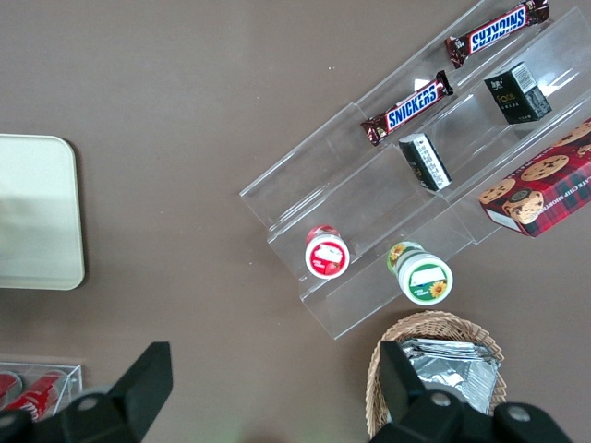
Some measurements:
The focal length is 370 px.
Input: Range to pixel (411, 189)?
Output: 23.6 inches.
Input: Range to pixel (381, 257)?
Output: 22.1 inches.
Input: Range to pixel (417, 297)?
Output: 14.8 inches.
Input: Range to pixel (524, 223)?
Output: 14.2 inches.
